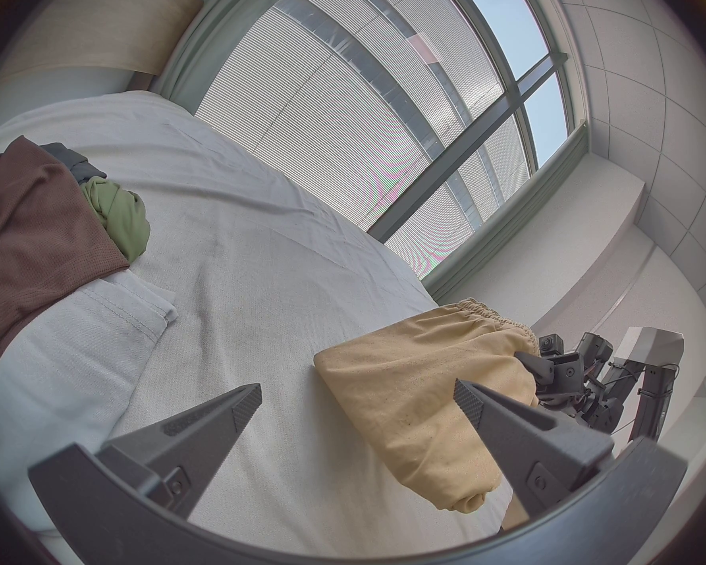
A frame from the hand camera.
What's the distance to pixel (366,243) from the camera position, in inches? about 42.8 in
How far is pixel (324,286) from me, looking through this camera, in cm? about 45.1 cm
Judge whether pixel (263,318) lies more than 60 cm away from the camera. no
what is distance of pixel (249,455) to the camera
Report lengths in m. about 0.141 m
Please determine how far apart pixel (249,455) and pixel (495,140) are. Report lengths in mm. about 2066 mm
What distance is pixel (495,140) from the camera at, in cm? about 122.1 cm
